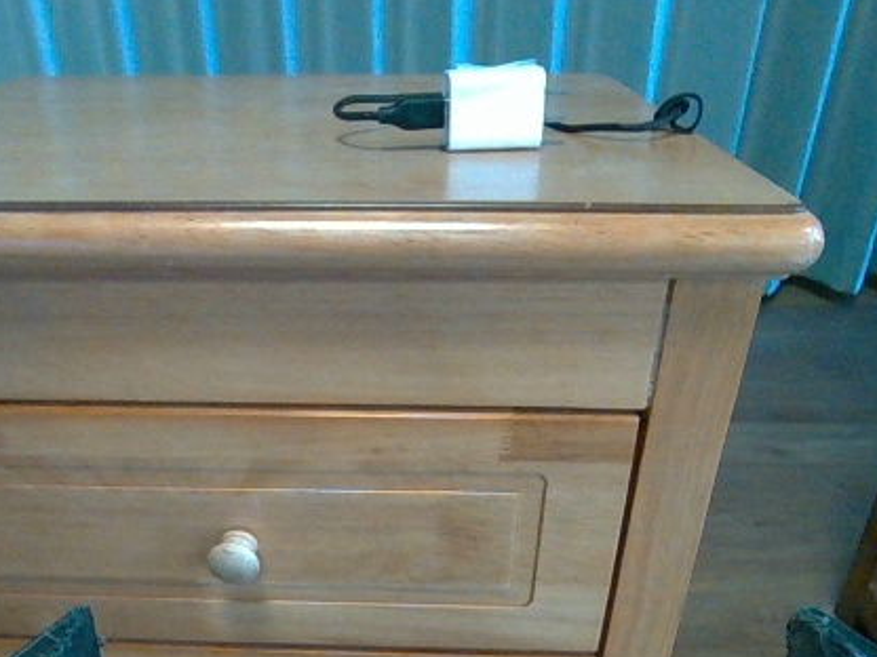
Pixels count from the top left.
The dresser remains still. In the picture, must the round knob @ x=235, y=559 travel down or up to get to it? up
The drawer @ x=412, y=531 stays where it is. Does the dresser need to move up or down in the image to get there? down
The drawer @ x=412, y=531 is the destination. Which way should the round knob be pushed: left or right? right
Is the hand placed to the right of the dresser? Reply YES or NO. YES
